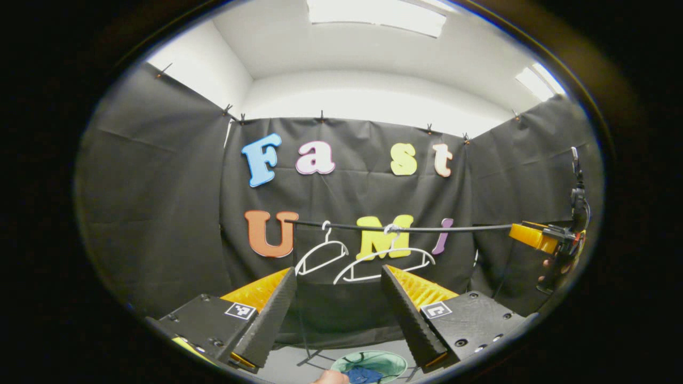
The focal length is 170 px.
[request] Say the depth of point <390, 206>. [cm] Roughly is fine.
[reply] 95 cm.
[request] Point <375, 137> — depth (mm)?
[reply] 1018 mm.
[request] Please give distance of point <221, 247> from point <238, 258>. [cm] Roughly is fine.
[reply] 14 cm.
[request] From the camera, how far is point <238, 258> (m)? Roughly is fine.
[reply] 0.82 m.
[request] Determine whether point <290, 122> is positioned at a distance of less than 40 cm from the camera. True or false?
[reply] False.
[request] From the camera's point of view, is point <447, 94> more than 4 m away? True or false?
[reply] False.
